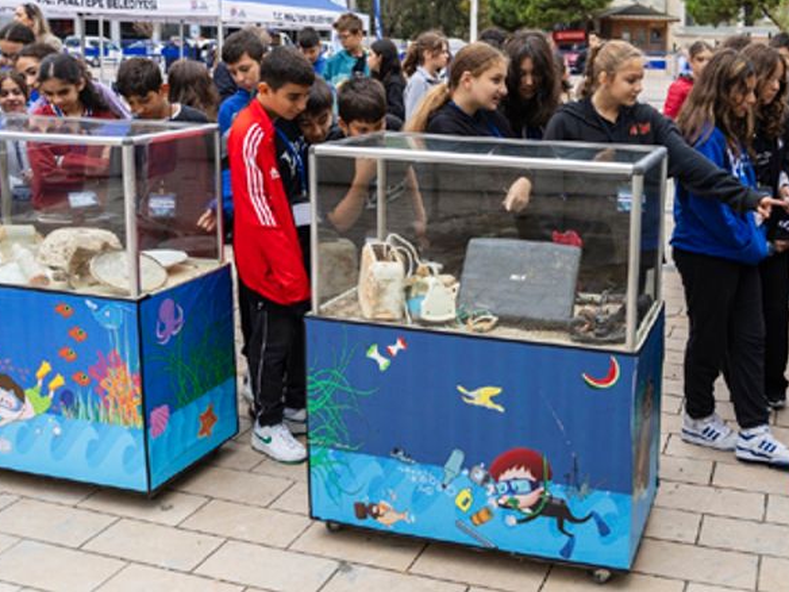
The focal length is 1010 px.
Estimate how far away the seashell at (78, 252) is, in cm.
368.4
